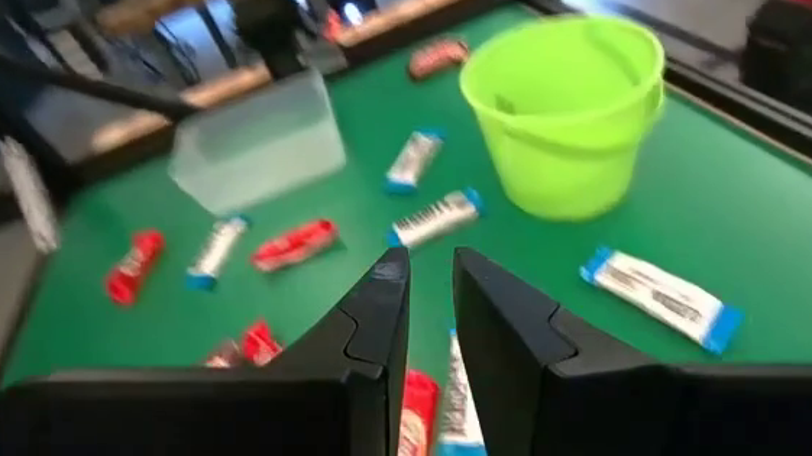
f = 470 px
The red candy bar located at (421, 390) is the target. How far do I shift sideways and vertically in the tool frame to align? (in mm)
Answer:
right by 6mm, down by 172mm
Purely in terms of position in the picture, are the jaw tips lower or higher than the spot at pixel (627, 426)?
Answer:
higher
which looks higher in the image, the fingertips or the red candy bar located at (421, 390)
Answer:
the fingertips
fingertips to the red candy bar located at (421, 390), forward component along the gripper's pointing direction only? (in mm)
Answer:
147mm
